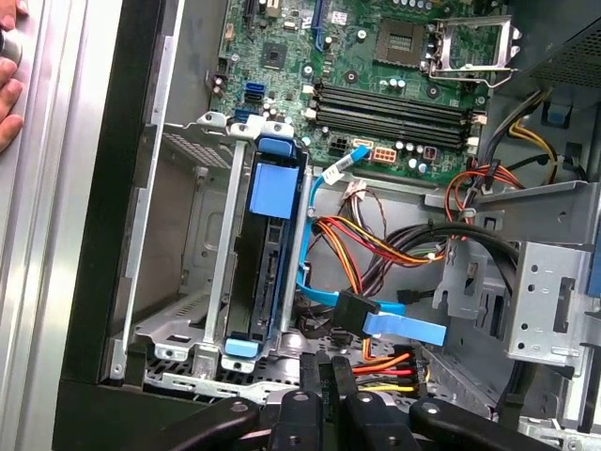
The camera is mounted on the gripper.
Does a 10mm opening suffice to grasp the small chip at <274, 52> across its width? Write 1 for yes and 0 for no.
0
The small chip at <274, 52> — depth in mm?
331mm
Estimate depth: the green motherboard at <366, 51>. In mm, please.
335mm
